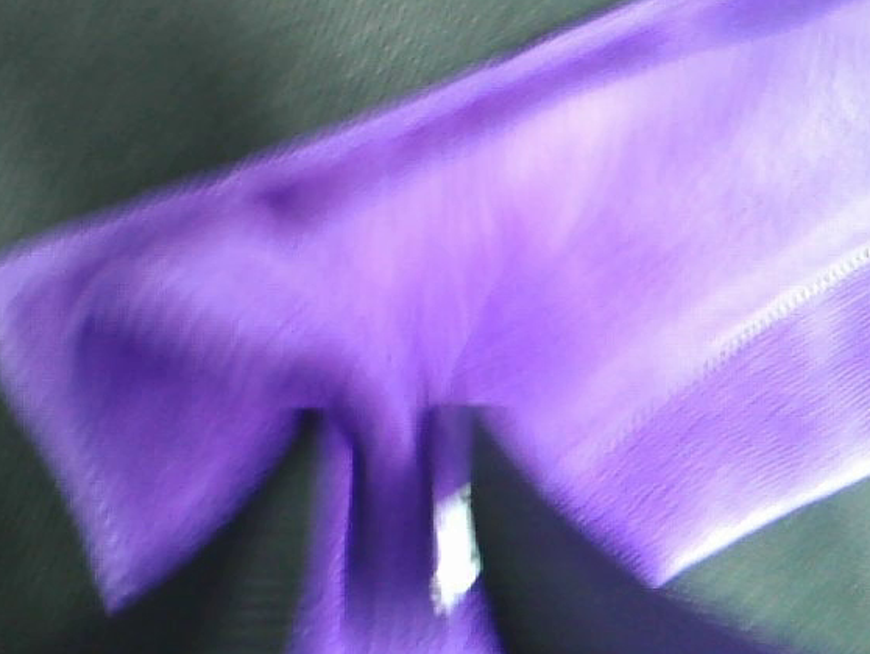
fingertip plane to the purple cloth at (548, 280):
5.9 cm
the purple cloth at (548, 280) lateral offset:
3.7 cm right
